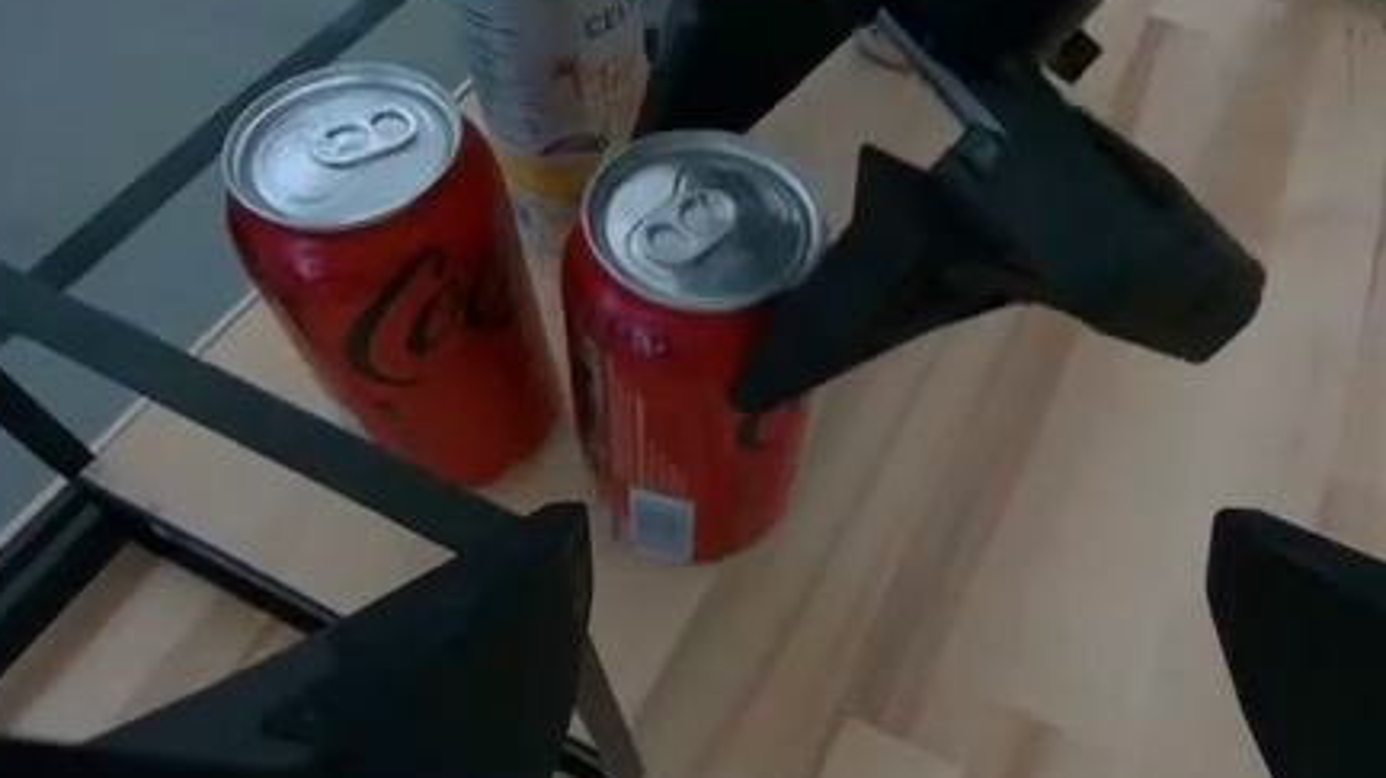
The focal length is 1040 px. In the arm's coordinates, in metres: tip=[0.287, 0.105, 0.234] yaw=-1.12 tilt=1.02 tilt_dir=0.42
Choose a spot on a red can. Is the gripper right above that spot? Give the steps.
Red can: pixel (689, 344)
Where the gripper would land: below the image
Offset right in the image: about -0.037 m
Offset up in the image: about 0.093 m
Image right, in the arm's axes = (cos(yaw), sin(yaw)) = (cos(-1.12), sin(-1.12)) = (0.436, -0.900)
Image up, in the arm's axes = (-sin(yaw), cos(yaw)) = (0.900, 0.436)
Move = offset right * image right + offset up * image up = -0.037 * (0.436, -0.900) + 0.093 * (0.900, 0.436) = (0.068, 0.074) m
New position = tip + move = (0.287, 0.105) + (0.068, 0.074) = (0.355, 0.179) m
Length of the move = sqrt(0.068^2 + 0.074^2) = 0.100 m
Lined up (within 0.02 m)? 0.100 >= 0.02, so no
